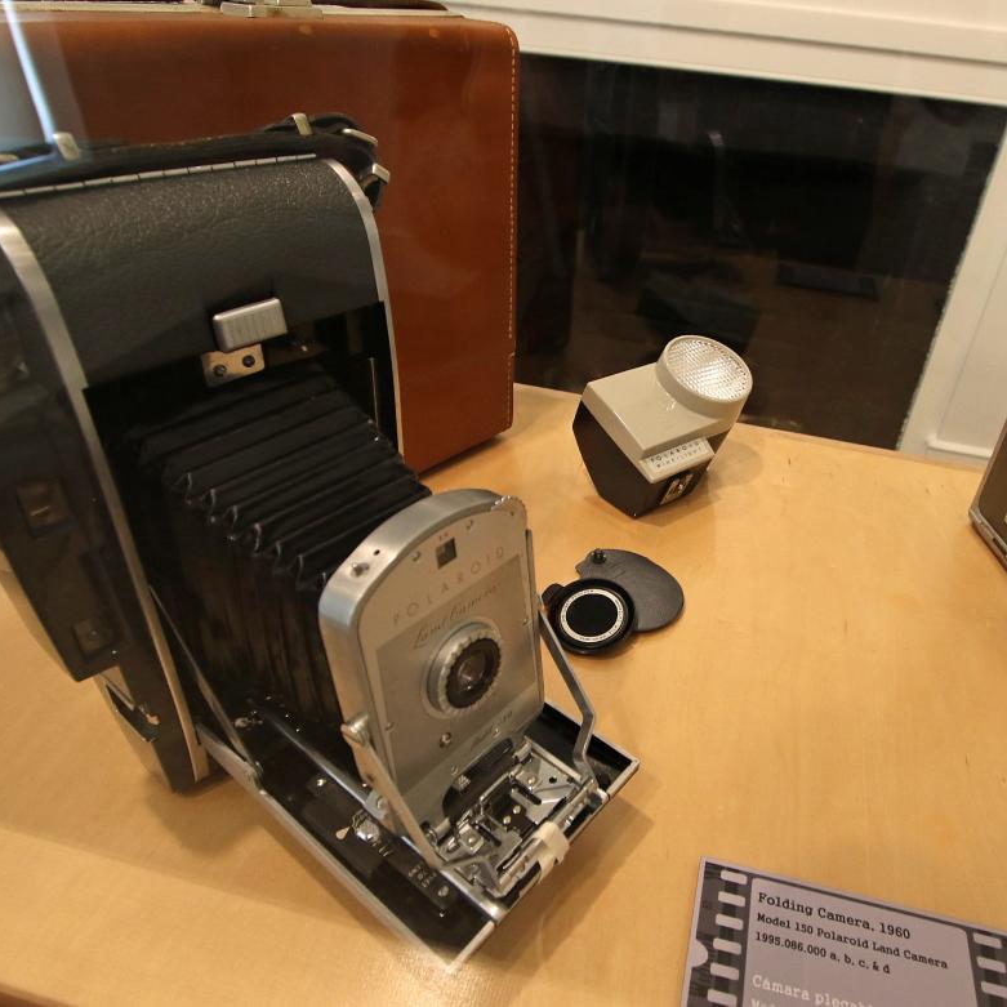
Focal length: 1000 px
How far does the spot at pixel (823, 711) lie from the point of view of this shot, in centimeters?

44

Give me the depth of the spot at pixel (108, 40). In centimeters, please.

36

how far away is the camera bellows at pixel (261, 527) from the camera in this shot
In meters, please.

0.32

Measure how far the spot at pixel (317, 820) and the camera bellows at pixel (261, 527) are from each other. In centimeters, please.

11

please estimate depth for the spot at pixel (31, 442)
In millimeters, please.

290

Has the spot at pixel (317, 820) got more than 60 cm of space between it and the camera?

nope

